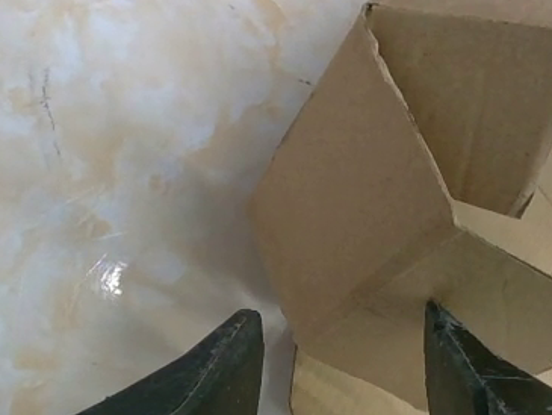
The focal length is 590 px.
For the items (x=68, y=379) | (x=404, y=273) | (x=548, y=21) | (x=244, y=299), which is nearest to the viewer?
(x=548, y=21)

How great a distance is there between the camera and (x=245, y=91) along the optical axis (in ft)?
0.838

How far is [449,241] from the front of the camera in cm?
12.1

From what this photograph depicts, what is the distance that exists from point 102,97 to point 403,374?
0.144 m

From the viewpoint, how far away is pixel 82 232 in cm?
20.2

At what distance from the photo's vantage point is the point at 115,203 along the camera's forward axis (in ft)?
0.691

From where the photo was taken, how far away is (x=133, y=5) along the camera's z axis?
0.803ft

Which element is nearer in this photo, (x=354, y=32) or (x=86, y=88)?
(x=354, y=32)

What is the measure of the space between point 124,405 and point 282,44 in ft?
0.705

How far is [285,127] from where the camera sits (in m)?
0.258

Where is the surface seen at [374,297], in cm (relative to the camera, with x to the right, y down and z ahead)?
(2.4, 2.2, 14.1)

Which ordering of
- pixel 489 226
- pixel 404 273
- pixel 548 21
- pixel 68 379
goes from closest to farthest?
1. pixel 548 21
2. pixel 404 273
3. pixel 68 379
4. pixel 489 226

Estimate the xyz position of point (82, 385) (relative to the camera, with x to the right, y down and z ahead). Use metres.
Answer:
(-0.059, 0.055, 0.184)

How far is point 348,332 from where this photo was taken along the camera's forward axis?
0.157m

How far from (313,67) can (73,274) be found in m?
0.146

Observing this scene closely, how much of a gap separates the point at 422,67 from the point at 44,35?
0.150 m

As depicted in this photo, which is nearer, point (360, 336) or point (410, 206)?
point (410, 206)

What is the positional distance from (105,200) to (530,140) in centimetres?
14.4

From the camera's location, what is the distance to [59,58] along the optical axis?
0.222 meters

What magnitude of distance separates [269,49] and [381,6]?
14.2 centimetres

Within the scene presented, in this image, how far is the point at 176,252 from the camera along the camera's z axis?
21.4 cm

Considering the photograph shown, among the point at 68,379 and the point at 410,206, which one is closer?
the point at 410,206

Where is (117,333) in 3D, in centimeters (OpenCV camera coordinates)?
(-5.1, 4.1, 19.4)
